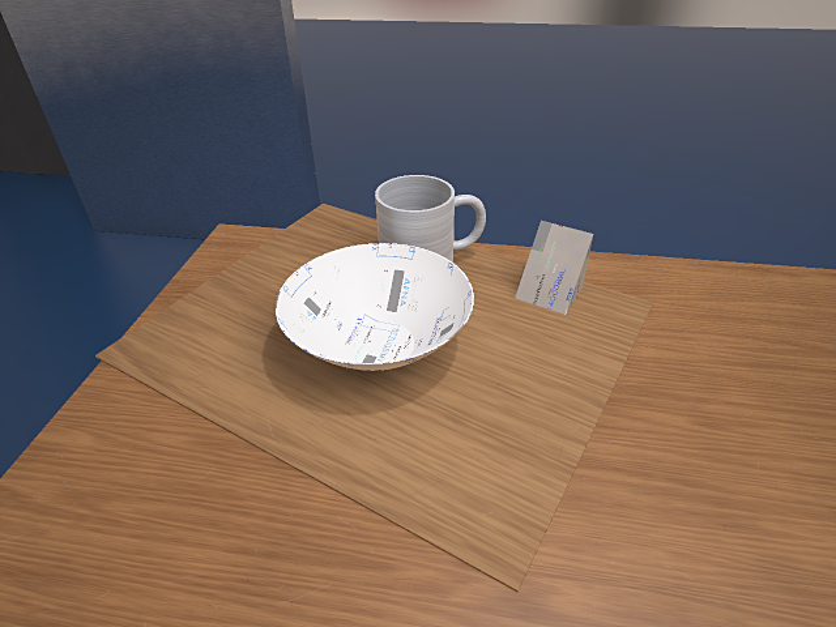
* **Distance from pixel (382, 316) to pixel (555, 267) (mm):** 175 mm
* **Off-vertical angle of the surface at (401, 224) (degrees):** 0 degrees
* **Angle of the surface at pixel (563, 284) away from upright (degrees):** 38 degrees
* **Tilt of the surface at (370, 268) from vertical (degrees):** 41 degrees
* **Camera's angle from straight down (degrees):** 51 degrees
